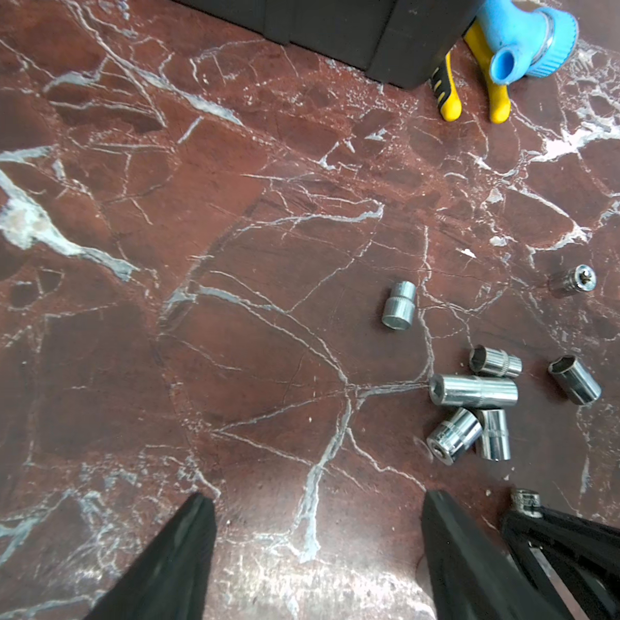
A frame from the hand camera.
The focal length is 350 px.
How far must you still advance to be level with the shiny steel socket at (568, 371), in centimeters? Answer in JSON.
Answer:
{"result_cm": 11.2}
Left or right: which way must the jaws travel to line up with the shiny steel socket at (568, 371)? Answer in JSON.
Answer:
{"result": "right"}
